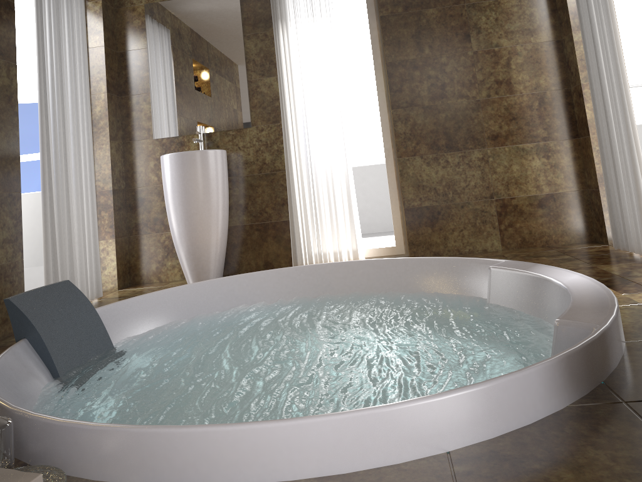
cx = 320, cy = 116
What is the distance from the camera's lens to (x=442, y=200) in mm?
3849

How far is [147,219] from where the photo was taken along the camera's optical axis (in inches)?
161

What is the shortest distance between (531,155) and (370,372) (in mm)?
2783

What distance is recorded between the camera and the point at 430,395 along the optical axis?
892 millimetres

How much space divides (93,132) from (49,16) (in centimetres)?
100

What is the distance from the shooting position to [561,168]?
12.4 feet

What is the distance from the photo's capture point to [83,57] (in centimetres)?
367

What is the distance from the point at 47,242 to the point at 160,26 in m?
1.88

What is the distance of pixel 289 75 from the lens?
404 centimetres

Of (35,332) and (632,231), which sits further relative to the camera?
(632,231)

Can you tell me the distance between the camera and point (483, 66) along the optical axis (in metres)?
3.93

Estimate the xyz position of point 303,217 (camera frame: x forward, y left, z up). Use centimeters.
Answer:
(390, 12, -73)

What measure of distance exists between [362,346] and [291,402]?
428mm

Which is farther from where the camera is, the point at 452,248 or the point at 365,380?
the point at 452,248

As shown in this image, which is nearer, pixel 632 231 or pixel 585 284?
pixel 585 284

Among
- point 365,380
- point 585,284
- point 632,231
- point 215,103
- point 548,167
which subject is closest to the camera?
point 365,380

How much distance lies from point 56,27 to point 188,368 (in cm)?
254

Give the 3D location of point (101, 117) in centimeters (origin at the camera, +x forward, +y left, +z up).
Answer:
(400, 162, -1)

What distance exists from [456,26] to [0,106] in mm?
2977

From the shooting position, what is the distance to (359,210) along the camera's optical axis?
21.1 feet

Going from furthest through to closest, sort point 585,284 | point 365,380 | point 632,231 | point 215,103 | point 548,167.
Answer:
1. point 215,103
2. point 548,167
3. point 632,231
4. point 585,284
5. point 365,380

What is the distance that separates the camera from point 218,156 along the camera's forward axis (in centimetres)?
375

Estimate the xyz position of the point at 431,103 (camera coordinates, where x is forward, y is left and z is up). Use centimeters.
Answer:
(394, -80, 9)
